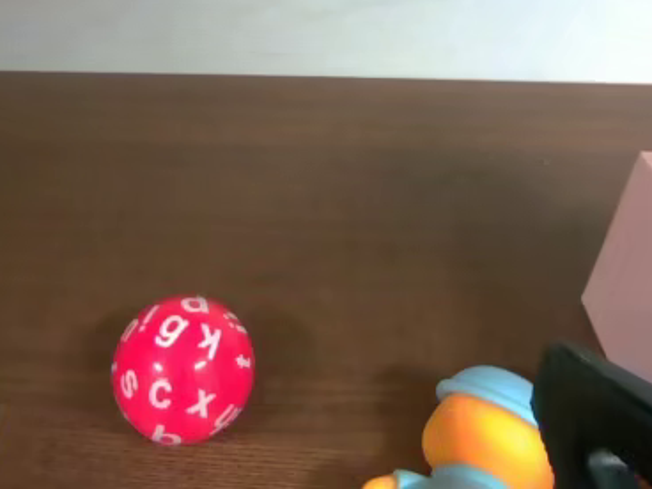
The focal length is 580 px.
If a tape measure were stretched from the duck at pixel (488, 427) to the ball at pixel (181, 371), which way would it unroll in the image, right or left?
Left.
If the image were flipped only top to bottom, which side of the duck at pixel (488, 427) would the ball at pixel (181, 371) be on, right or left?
Left.
